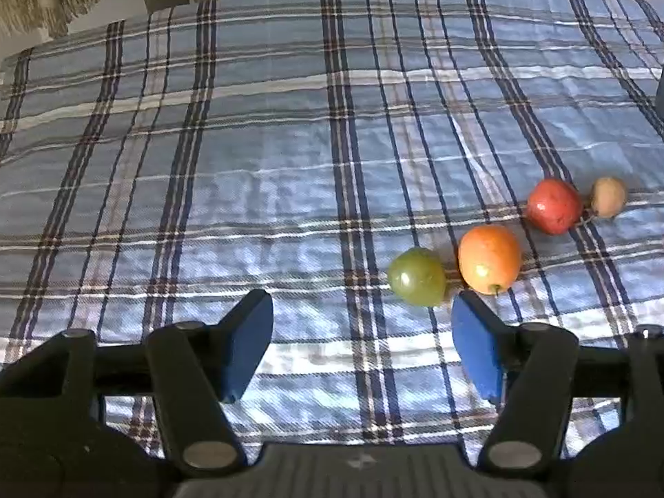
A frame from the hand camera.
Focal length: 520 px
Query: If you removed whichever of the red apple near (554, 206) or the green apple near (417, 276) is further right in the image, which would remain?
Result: The green apple
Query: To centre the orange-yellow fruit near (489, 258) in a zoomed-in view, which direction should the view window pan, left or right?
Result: Right
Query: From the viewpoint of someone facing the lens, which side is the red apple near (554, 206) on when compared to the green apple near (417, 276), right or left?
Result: Left
